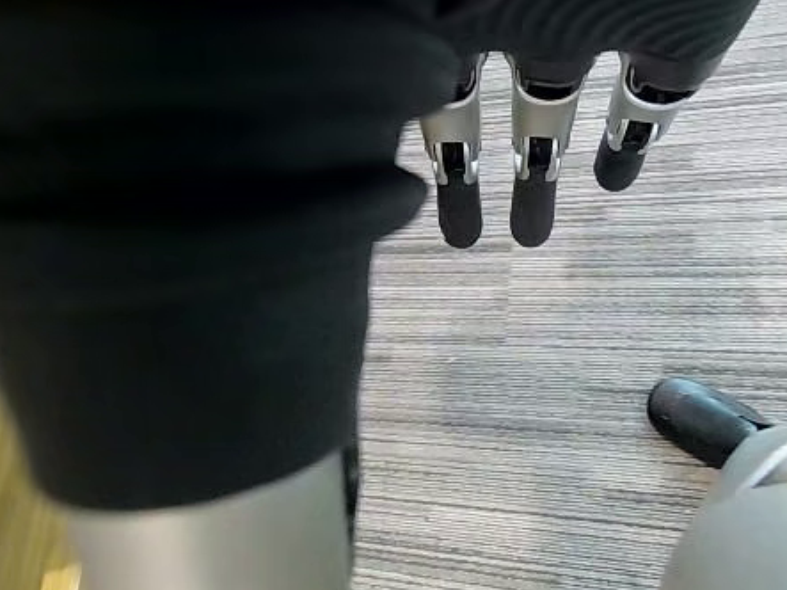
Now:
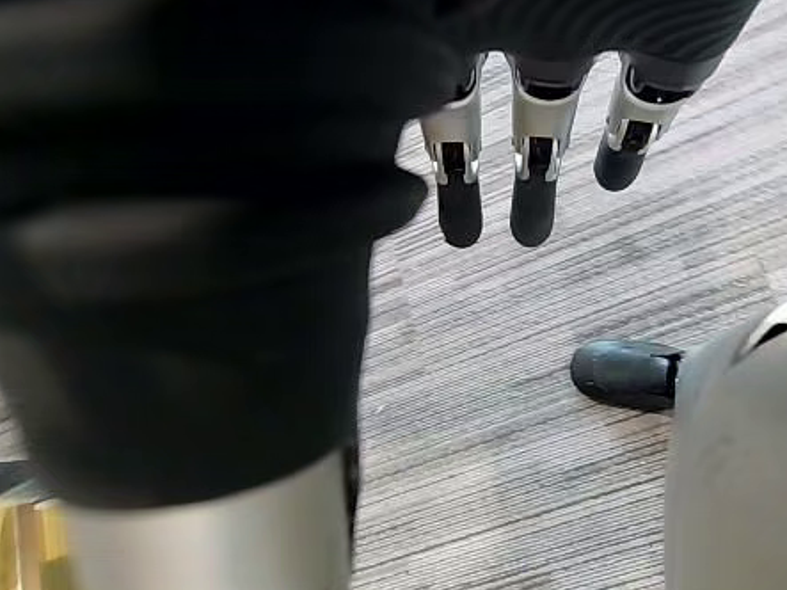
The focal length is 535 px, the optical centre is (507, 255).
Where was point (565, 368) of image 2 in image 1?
[643, 392]
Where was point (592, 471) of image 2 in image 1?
[634, 500]
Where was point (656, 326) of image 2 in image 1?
[750, 387]
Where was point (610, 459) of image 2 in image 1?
[656, 495]
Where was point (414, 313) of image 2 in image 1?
[510, 284]
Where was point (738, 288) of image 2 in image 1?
out of view
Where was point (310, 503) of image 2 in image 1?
on the gripper
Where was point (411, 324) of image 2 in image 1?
[503, 292]
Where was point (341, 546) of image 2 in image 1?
on the gripper
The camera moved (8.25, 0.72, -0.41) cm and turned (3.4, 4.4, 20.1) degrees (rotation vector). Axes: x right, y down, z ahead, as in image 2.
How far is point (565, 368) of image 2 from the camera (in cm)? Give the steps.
Match in image 1: (643, 392)
Lens distortion: small
Corrected for the turn = (643, 392) rotated by (-3.4, -4.4, -20.1) degrees = (646, 375)
Shift in x = 646 - 565 = 81 px
Pixels from centre = 646 - 507 = 139 px
Depth = (focal length · move right - pixels from centre · move ahead) / shift = (535 · 8.25 - 139 · (-0.41)) / 81 = (4413.75 - (-56.99)) / 81 = 4470.74 / 81 = 55.2 cm
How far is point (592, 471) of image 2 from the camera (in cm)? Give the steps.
Match in image 1: (634, 500)
Lens distortion: small
Corrected for the turn = (634, 500) rotated by (-3.4, -4.4, -20.1) degrees = (677, 481)
Shift in x = 677 - 592 = 85 px
Pixels from centre = 677 - 507 = 170 px
Depth = (focal length · move right - pixels from centre · move ahead) / shift = (535 · 8.25 - 170 · (-0.41)) / 85 = (4413.75 - (-69.7)) / 85 = 4483.45 / 85 = 52.7 cm
